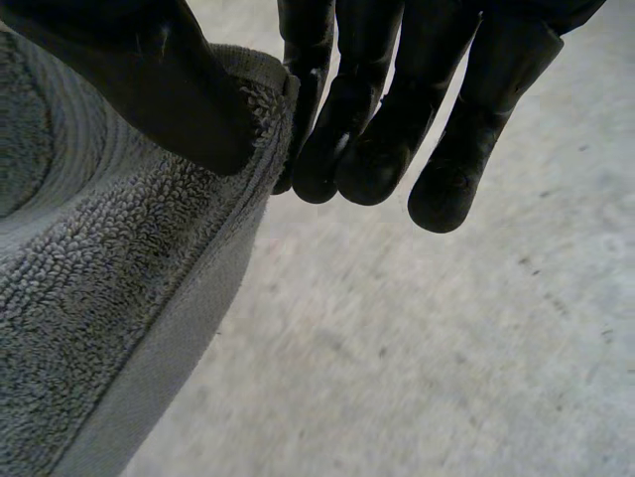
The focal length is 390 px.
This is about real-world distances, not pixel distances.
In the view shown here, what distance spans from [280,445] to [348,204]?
363 millimetres

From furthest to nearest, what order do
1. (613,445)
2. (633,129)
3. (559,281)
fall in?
(633,129) → (559,281) → (613,445)

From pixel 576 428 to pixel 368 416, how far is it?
277mm

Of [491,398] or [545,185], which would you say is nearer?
[491,398]

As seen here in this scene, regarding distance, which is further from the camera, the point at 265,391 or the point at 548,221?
the point at 548,221

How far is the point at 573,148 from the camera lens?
2.284 ft

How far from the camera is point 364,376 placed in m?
0.54

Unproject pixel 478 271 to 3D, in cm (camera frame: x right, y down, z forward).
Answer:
(25.2, 5.6, 59.6)

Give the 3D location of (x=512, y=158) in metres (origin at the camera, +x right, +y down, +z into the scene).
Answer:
(0.348, -0.134, 0.682)

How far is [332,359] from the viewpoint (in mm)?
545

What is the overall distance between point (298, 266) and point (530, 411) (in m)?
0.38

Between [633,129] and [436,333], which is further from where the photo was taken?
[633,129]

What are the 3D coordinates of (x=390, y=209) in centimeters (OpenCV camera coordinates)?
(12.3, -4.2, 63.3)

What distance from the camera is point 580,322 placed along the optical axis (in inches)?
22.39

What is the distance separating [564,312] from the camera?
22.61 inches

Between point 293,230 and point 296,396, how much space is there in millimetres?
243

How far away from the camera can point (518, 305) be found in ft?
1.89

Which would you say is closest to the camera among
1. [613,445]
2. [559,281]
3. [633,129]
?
[613,445]

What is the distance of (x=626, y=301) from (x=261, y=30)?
0.80 metres

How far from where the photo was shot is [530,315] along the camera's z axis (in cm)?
57.2

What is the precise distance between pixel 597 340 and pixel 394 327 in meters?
0.29

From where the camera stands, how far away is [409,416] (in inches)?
20.38

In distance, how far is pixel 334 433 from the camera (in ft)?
1.67
